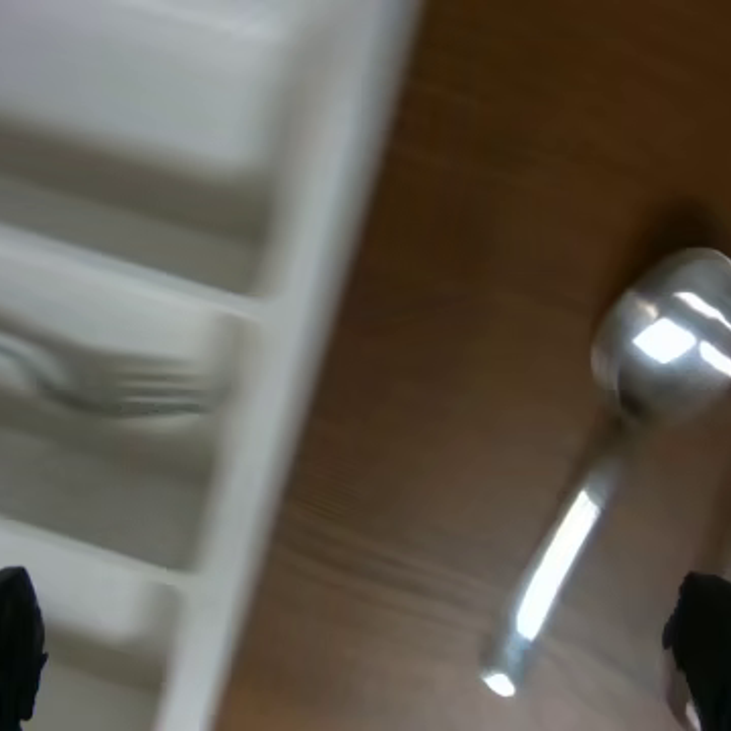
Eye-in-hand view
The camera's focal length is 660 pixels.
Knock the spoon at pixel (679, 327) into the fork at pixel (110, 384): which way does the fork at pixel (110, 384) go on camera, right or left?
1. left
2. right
1
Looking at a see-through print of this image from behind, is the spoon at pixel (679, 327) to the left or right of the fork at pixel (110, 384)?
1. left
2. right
1
